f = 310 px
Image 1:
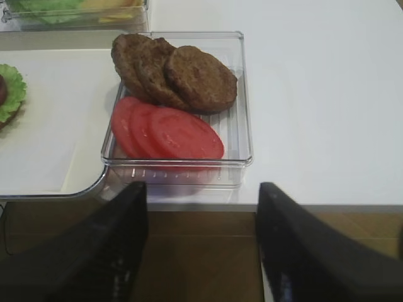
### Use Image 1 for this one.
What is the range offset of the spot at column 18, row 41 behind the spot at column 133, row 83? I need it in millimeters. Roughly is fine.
Roughly 117 millimetres

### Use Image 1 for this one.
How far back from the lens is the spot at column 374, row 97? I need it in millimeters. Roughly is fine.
Roughly 377 millimetres

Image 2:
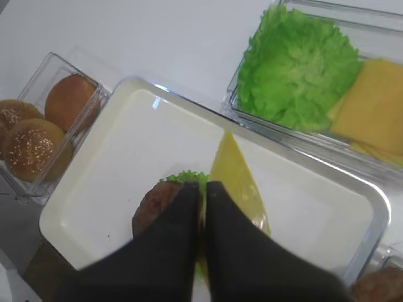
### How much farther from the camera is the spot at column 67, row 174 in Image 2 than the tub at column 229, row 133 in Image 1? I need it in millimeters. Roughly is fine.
91 millimetres

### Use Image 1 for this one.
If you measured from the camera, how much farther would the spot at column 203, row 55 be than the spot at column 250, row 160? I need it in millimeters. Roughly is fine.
Roughly 109 millimetres

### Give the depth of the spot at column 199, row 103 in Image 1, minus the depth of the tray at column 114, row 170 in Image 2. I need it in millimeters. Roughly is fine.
-103 millimetres

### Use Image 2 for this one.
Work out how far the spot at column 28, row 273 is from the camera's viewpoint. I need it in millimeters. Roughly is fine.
Roughly 1474 millimetres

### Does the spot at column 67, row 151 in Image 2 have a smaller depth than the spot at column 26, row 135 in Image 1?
Nope

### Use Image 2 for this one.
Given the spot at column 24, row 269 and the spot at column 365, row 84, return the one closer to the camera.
The spot at column 365, row 84

